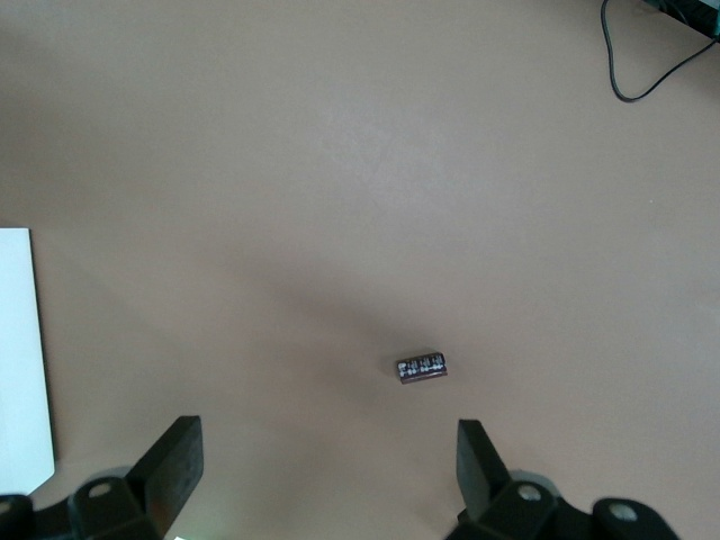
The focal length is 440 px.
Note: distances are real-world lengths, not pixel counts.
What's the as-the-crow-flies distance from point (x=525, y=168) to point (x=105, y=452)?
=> 27.6 in
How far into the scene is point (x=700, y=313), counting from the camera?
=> 22.3 in
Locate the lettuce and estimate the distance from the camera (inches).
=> not in this picture
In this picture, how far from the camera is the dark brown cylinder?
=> 22.4 in
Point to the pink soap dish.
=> pink soap dish not visible
